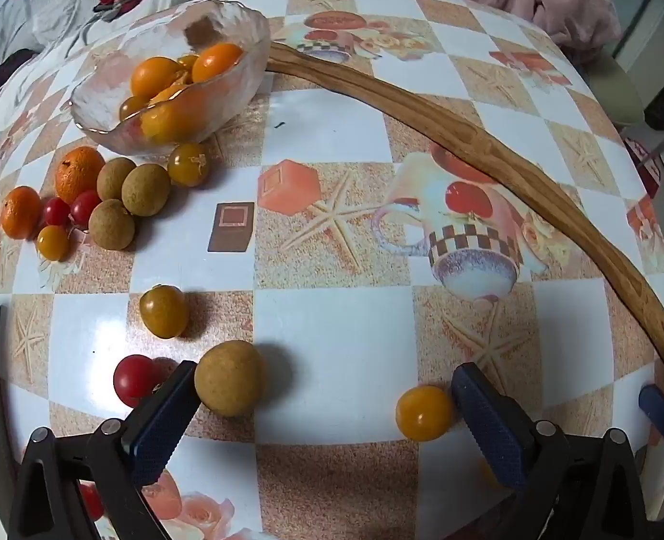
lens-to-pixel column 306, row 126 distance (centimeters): 14.8
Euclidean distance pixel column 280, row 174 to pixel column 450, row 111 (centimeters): 11.5
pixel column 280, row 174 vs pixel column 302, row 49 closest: pixel column 280, row 174
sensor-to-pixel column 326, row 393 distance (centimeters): 10.8
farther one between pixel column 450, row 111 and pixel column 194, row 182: pixel column 450, row 111
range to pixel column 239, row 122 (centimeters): 15.0
